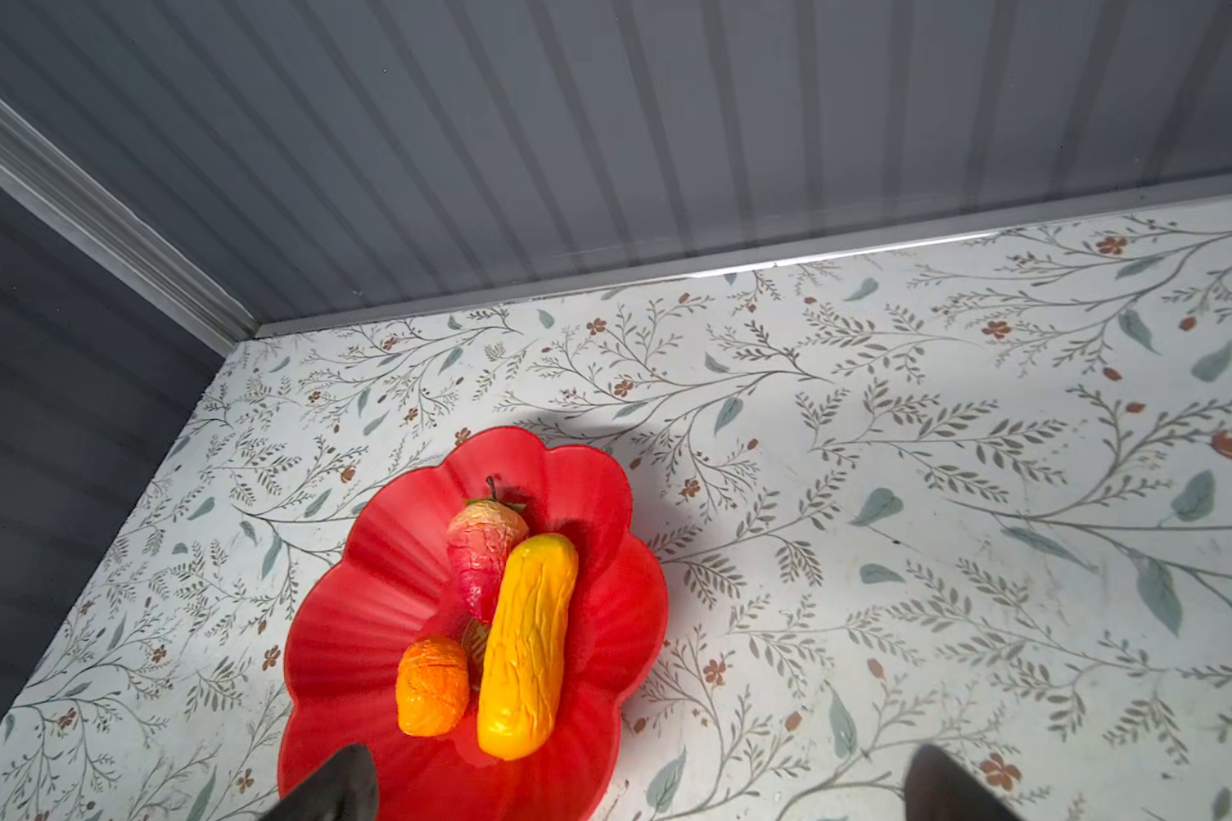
[request] Can you estimate how wide the yellow oblong fruit near column 525, row 650 actually is?
1) 1.7 inches
2) 0.9 inches
3) 0.5 inches
4) 0.3 inches
[reply] 1
[request] Let me check the distance from the yellow oblong fruit near column 525, row 650 to the red scalloped fruit bowl near column 465, row 807.
1) 5.0 inches
2) 3.3 inches
3) 7.4 inches
[reply] 2
[request] From where this photo was taken, how far away is the yellow oblong fruit near column 525, row 650?
1) 2.6 inches
2) 5.6 inches
3) 1.2 inches
4) 12.2 inches
[reply] 4
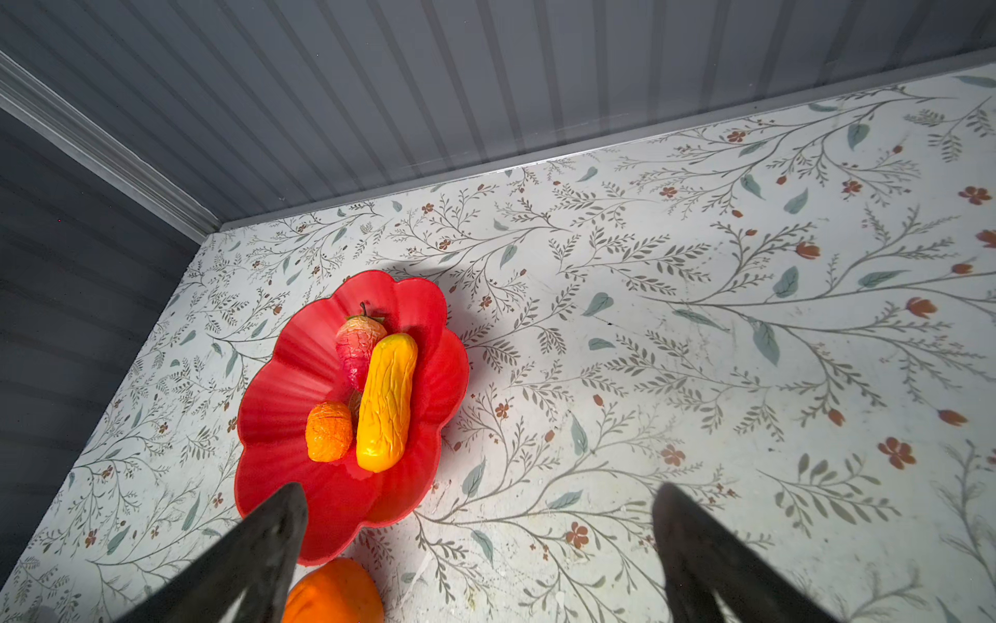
[request] Let me check the distance from the red scalloped fruit bowl near column 354, row 498 to the yellow oblong fruit near column 385, row 407.
1) 32.0 inches
2) 6.9 inches
3) 3.2 inches
4) 14.8 inches
[reply] 3
[request] From where this photo was taken, how far away is the red scalloped fruit bowl near column 354, row 498?
1) 12.3 inches
2) 112.3 inches
3) 53.8 inches
4) 25.7 inches
[reply] 1
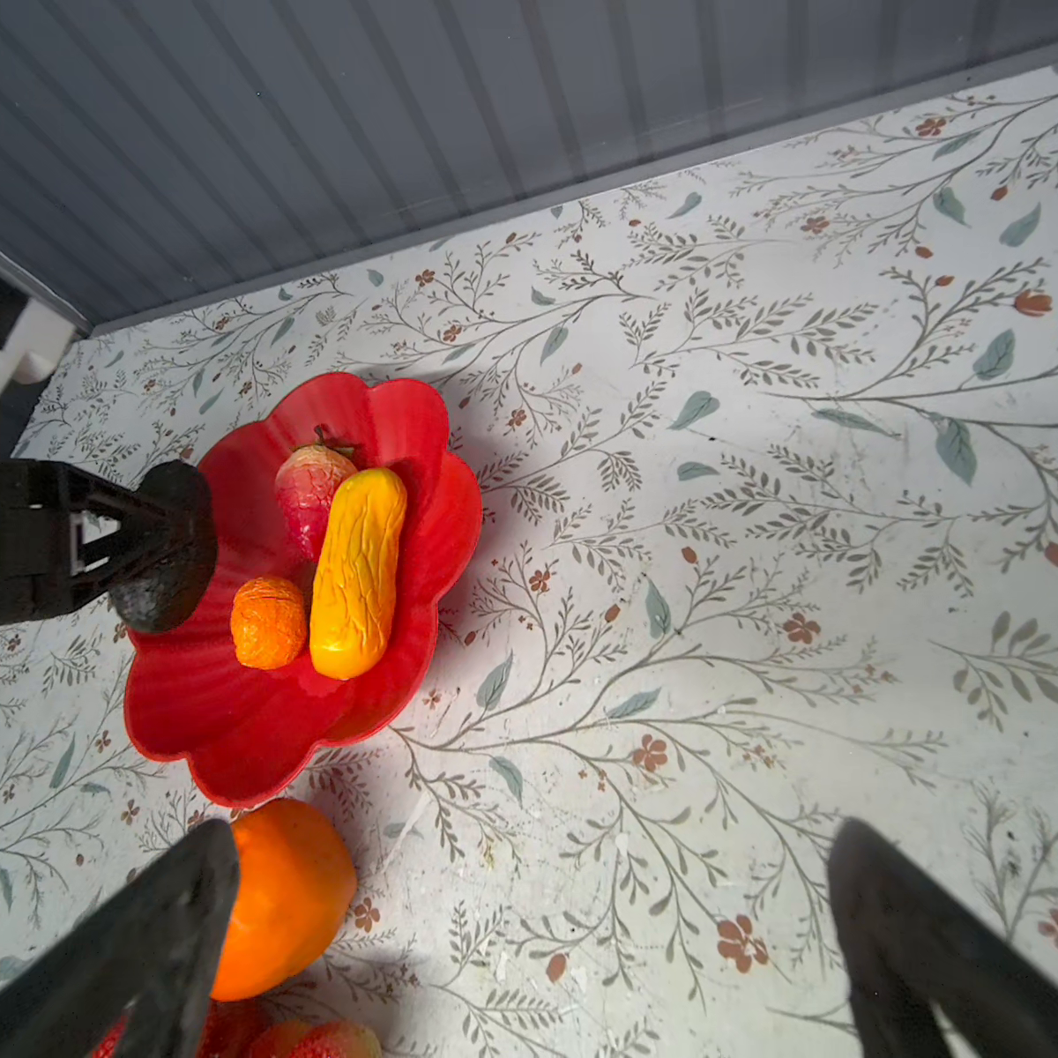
[request] Let me check the distance from the yellow oblong fruit near column 368, row 509 to the big orange near column 297, row 887.
1) 7.3 inches
2) 4.0 inches
[reply] 1
[request] From where this photo was taken, how far away is the yellow oblong fruit near column 368, row 509?
1) 6.6 inches
2) 14.1 inches
[reply] 2
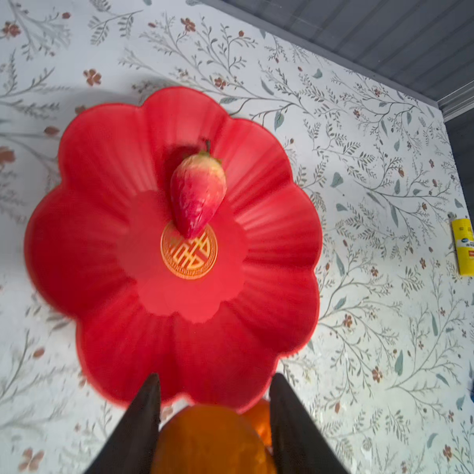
[request] Let me check the distance from the red-yellow pointed fruit near column 199, row 183 to the red flower-shaped fruit bowl near column 196, row 310.
1) 4.3 inches
2) 2.6 inches
[reply] 1
[request] From where this photo was taken, how far away is the red flower-shaped fruit bowl near column 196, row 310?
1) 9.9 inches
2) 5.6 inches
[reply] 1
